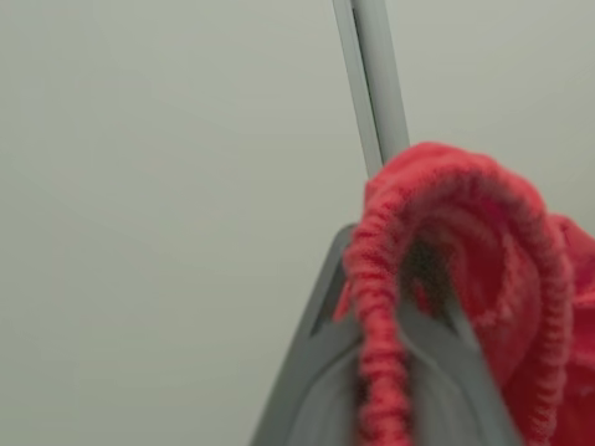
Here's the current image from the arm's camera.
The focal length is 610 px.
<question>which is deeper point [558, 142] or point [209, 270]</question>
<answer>Probably point [558, 142].</answer>
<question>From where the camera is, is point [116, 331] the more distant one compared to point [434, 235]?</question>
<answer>yes</answer>
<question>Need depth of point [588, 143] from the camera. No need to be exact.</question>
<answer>I'd say 38 in.</answer>
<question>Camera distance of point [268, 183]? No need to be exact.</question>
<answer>The depth is 28 in.</answer>
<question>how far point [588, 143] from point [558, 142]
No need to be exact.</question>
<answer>Around 3 in.</answer>
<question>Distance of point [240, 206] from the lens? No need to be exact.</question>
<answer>That's 27 in.</answer>
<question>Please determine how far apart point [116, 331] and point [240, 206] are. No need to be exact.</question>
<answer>Best guess: 7 in.</answer>
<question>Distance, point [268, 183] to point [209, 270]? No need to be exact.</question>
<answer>Just about 5 in.</answer>
